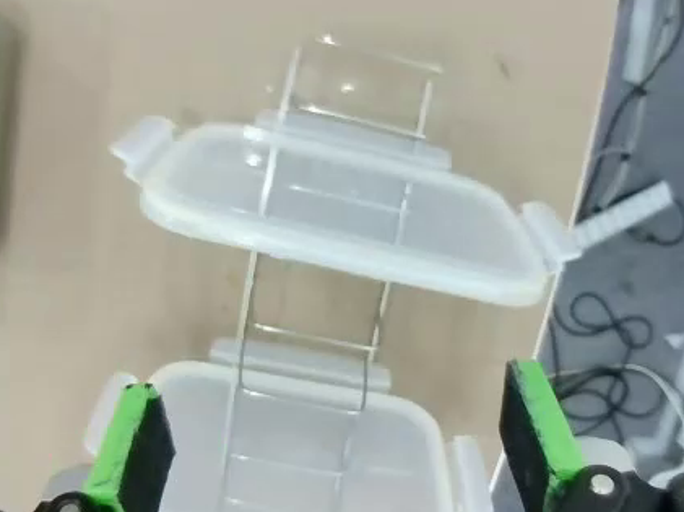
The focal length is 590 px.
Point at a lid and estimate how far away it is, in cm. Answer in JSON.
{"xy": [382, 213], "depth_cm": 36.6}
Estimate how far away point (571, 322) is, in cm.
139.2
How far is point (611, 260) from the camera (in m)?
1.361
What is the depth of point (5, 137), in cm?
36.0
